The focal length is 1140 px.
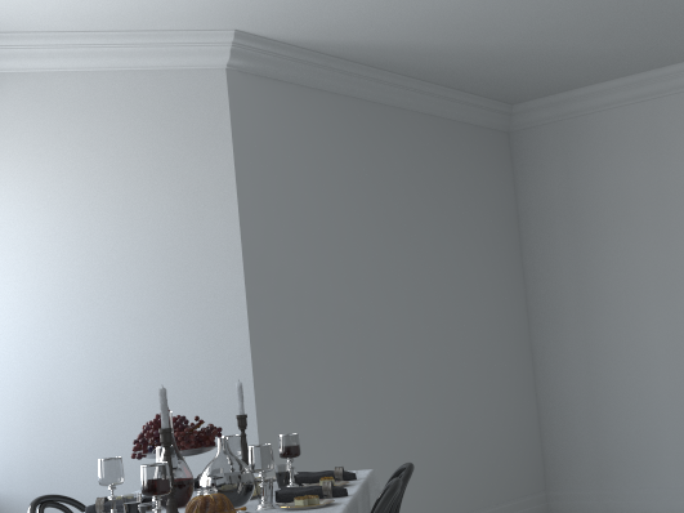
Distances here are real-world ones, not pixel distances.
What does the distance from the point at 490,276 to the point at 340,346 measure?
2.05m

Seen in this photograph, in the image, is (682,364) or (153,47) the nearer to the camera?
(153,47)

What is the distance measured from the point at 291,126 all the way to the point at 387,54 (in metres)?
0.86

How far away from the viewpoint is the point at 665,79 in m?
8.64

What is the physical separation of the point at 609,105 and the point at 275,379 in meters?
3.82

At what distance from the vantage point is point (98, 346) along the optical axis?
652 cm

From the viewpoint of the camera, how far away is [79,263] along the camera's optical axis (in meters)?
6.55

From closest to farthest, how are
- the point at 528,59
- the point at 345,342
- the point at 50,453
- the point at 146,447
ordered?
the point at 146,447, the point at 50,453, the point at 345,342, the point at 528,59

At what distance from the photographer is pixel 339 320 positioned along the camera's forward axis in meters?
7.42

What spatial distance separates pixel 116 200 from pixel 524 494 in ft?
13.9

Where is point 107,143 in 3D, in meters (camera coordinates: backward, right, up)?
(-6.67, -1.35, 0.65)

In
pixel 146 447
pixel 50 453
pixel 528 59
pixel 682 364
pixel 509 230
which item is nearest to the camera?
pixel 146 447

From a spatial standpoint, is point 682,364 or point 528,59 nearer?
point 528,59

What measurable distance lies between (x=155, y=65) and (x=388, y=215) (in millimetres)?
2064

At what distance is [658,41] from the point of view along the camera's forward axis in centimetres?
789

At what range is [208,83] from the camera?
686cm

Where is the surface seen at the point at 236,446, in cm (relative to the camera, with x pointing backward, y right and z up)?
(-474, -44, -79)

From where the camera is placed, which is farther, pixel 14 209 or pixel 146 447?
pixel 14 209

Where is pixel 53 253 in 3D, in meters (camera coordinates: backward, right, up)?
(-6.52, -1.63, 0.02)

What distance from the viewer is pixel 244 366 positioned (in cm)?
669

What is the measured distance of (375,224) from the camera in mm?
7885

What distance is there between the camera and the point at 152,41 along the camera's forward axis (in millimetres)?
6700

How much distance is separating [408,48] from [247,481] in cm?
427
